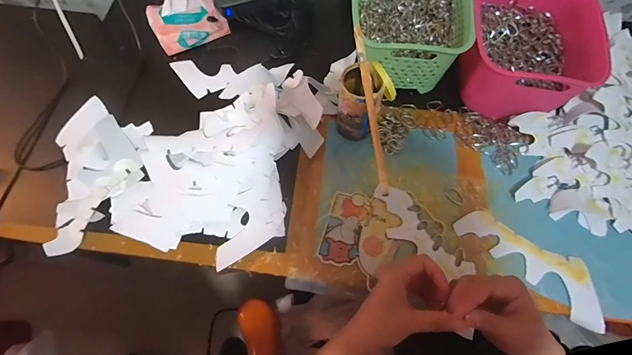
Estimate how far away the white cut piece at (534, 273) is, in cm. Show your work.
Edge pixels: (459, 218), (605, 329)
Actual size parallel to the image plane ≈ 27.3 cm
Size in the image = √((605 - 459)² + (329 - 218)²) = 183 px
Focal length ≈ 330 px
Depth = focal length × actual size / size in the image = 330 × 27.3 / 183 = 49.2 cm
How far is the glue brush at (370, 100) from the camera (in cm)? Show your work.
Edge pixels: (357, 25), (386, 196)
Actual size parallel to the image plane ≈ 23.5 cm
Size in the image = √((386 - 357)² + (196 - 25)²) = 173 px
Depth = focal length × actual size / size in the image = 330 × 23.5 / 173 = 44.8 cm
